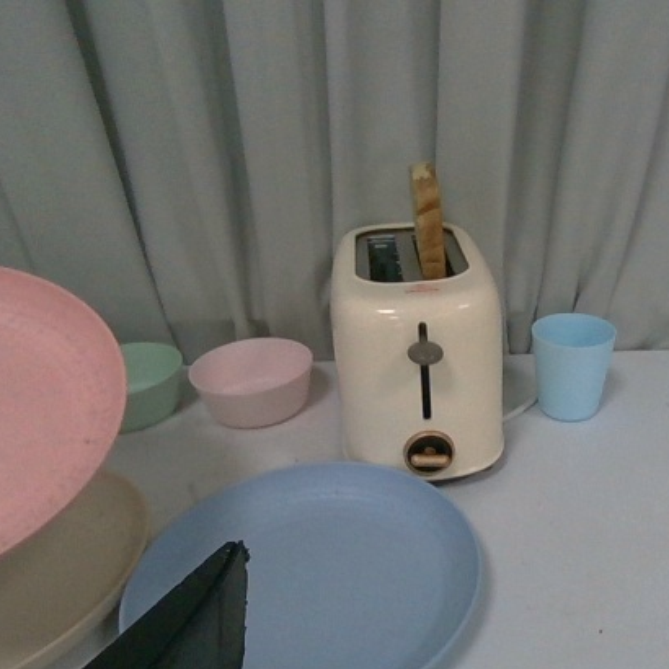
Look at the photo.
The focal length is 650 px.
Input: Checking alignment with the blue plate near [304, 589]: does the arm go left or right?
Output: left
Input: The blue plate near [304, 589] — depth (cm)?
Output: 43.8
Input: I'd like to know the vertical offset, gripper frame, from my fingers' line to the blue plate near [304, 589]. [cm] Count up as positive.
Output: -26.1
